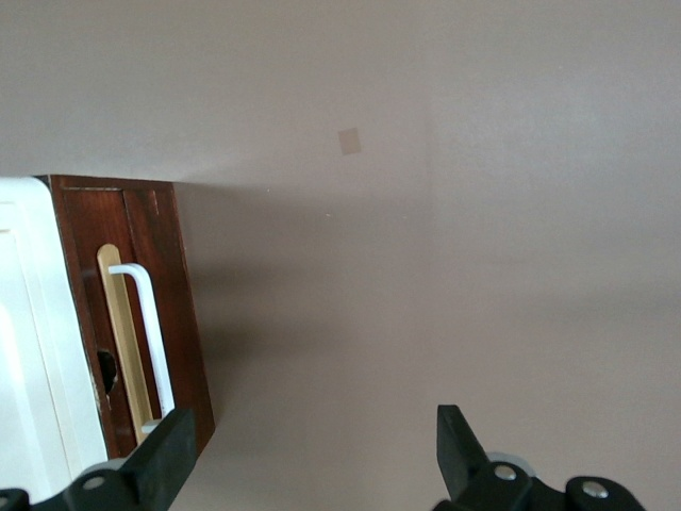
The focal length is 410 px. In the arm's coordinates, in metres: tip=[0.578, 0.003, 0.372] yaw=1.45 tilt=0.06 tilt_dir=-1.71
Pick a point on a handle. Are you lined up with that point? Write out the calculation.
Handle: pixel (150, 341)
Spot straight below the gripper: (349, 254)
Gap right in the picture ~ -0.185 m
Gap up in the picture ~ -0.059 m
Picture right, in the arm's axes = (cos(yaw), sin(yaw)) = (cos(1.45), sin(1.45)) = (0.121, 0.993)
Picture up, in the arm's axes = (-sin(yaw), cos(yaw)) = (-0.993, 0.121)
Move = gap right * picture right + gap up * picture up = -0.185 * (0.121, 0.993) + (-0.059) * (-0.993, 0.121) = (0.036, -0.191) m
Goal = tip + move = (0.578, 0.003) + (0.036, -0.191) = (0.614, -0.188) m
Length of the move = sqrt(0.036**2 + (-0.191)**2) = 0.194 m
Lined up (within 0.02 m)? 0.194 >= 0.02, so no
